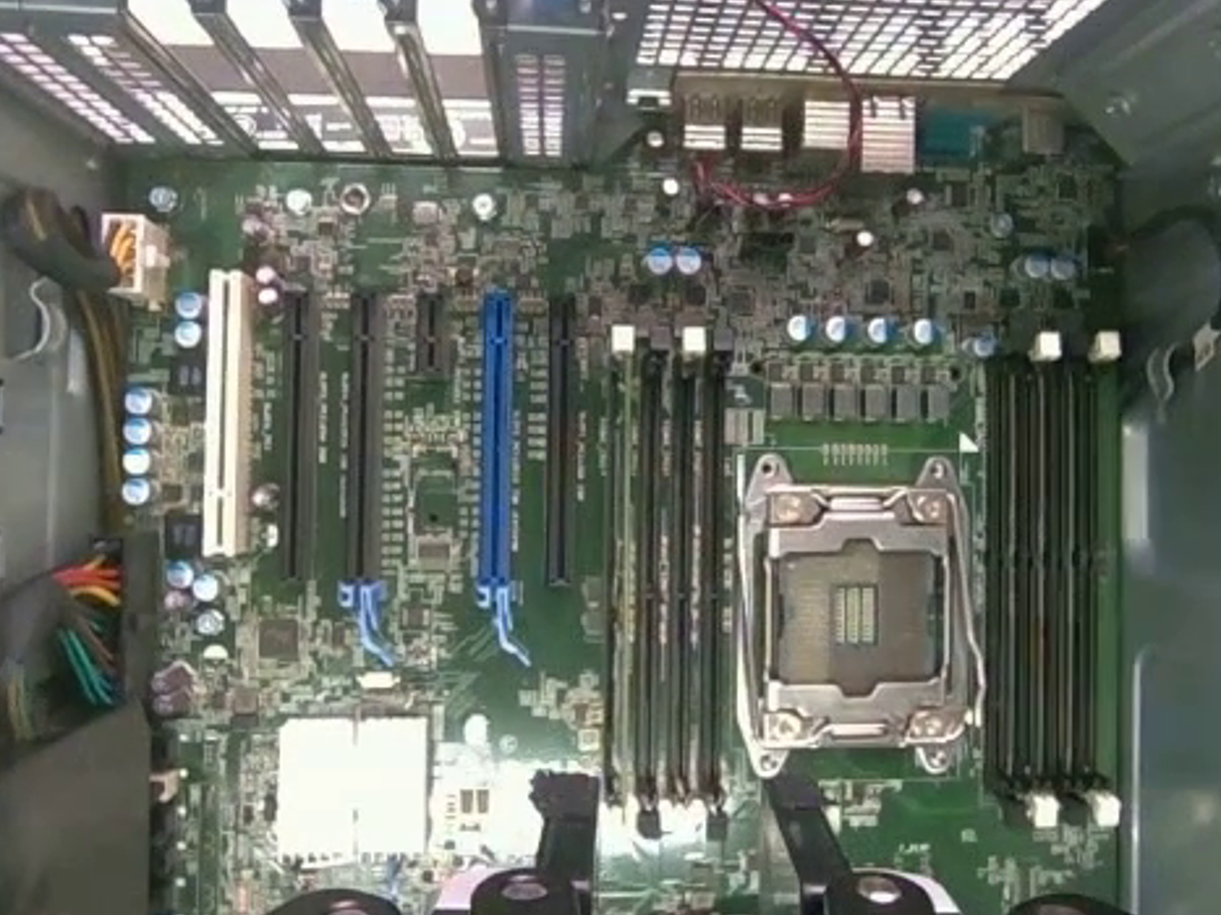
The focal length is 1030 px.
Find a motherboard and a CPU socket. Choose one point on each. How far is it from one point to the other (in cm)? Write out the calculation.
Motherboard: pixel (665, 490), depth ≈ 33.4 cm
CPU socket: pixel (856, 615), depth ≈ 33.7 cm
Gap in the image plane ≈ 7.5 cm
Depth gap = 33.7 − 33.4 = 0.3 cm
Total distance = √(gap in the image plane² + depth gap²) = √(7.5² + 0.3²) = 7.5 cm
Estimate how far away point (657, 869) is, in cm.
33.0
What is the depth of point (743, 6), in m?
0.261
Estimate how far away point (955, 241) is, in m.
0.347
